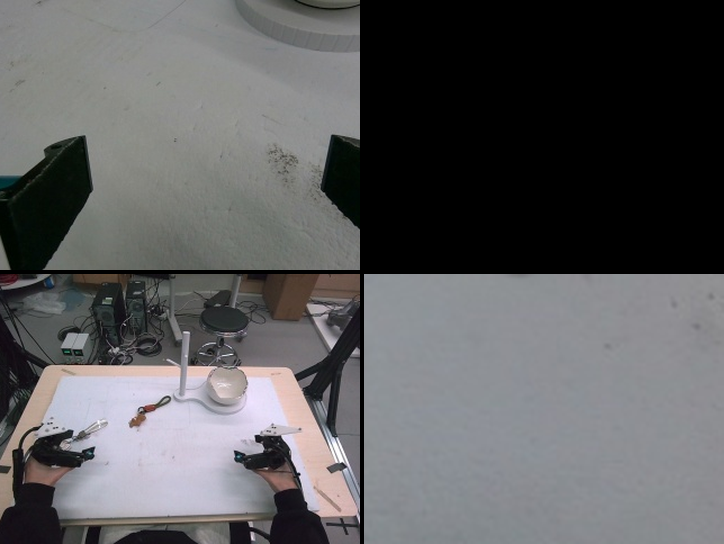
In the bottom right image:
sensor-to-pixel [474, 347] distance: 0.210 metres
pixel [689, 448] observed depth: 0.202 metres
pixel [689, 448] / pixel [692, 503] distance: 0.020 metres
measured depth of pixel [518, 425]: 0.194 metres
distance from camera to pixel [616, 414]: 0.205 metres
pixel [692, 503] camera distance: 0.189 metres
